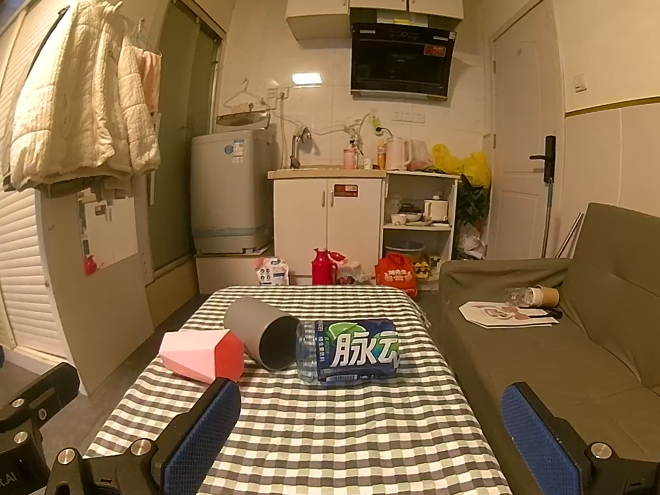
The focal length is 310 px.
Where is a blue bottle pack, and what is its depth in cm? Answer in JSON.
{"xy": [349, 352], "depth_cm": 32.6}
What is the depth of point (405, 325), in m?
0.50
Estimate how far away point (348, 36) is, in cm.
183.0
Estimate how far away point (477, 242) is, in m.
2.28
